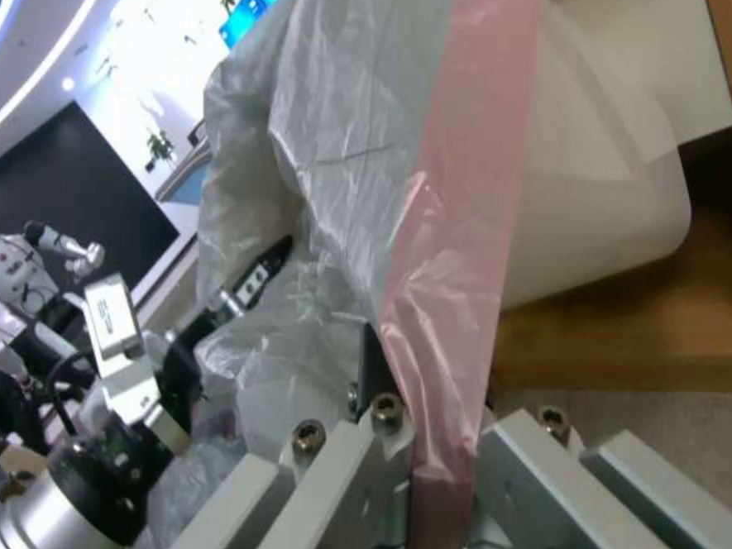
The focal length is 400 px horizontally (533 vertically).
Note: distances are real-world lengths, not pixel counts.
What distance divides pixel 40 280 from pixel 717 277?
259.3 centimetres

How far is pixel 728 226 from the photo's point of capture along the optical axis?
1.673 ft

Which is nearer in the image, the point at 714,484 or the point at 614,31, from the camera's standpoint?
the point at 614,31

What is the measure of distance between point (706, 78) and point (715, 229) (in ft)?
0.943

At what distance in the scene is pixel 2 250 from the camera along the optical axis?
77.44 inches

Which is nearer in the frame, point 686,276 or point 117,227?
point 686,276

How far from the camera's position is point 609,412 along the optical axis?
54.9 cm

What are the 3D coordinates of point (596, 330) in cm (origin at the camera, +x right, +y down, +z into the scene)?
(33.5, 6.1, 56.7)

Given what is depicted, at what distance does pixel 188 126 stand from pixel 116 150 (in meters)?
0.773

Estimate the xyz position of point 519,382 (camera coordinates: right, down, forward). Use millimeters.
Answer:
(253, 133, 651)

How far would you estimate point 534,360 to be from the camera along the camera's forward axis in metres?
0.615

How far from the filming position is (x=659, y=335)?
0.497 metres

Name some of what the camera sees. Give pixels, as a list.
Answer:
- trash can [598,209]

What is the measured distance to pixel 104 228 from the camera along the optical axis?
14.211 ft

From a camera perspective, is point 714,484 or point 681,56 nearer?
point 681,56

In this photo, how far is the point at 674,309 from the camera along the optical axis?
49.8 centimetres

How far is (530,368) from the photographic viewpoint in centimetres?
62.4

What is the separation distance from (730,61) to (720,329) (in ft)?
0.853
